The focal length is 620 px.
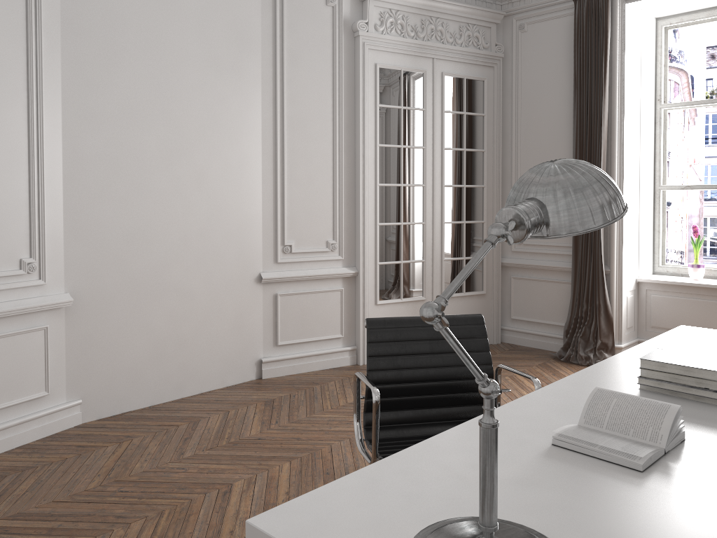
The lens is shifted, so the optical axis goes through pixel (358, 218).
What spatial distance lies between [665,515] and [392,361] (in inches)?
46.7

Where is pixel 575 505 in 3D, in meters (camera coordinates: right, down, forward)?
(0.44, 0.58, 1.26)

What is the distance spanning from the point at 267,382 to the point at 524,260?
267cm

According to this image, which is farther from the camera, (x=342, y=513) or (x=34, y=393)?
(x=34, y=393)

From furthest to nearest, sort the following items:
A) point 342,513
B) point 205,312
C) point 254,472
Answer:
point 205,312, point 254,472, point 342,513

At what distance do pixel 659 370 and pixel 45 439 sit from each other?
327 centimetres

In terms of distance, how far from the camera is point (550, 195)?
1077 mm

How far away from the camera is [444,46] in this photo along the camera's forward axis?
5.49 metres

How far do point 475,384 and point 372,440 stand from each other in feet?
1.77

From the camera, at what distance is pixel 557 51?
5.58m

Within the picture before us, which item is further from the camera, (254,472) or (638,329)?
(638,329)

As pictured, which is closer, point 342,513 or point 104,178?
point 342,513

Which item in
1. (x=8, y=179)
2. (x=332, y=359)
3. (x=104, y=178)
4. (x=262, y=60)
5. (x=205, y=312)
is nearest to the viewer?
(x=8, y=179)

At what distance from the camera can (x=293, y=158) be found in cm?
488

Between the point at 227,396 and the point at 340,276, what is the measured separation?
132cm

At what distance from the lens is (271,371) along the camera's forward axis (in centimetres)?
479

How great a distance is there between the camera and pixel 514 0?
19.1 feet

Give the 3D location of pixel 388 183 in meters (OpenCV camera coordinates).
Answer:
(0.26, -0.30, 5.28)

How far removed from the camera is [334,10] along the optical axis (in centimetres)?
503

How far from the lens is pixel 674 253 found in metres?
8.08

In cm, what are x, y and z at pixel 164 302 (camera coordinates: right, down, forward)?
(-132, 57, 419)

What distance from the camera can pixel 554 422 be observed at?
1.73 meters

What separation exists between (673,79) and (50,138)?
24.5ft
